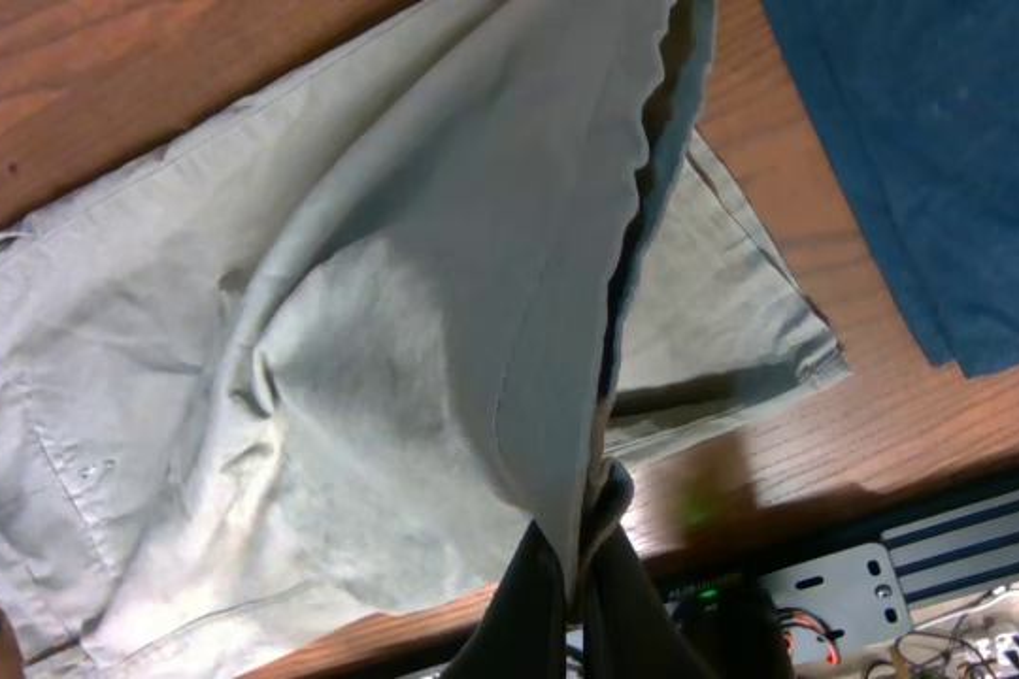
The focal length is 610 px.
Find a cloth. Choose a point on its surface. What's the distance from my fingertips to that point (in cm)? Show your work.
Where the fingertips would meet: pixel (568, 561), depth ~ 9.5 cm
Cloth: pixel (293, 321), depth ~ 33.5 cm
Forward = object depth - fingertip depth = 33.5 - 9.5 = 24.0 cm
Right of the fingertips ~ -15.1 cm
Down from the fingertips ~ -4.3 cm
Total distance = sqrt(forward**2 + right**2 + down**2) = sqrt(24.0**2 + (-15.1)**2 + (-4.3)**2) = 28.7 cm
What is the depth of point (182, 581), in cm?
39.5
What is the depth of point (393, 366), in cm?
33.3
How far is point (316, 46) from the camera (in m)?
0.293
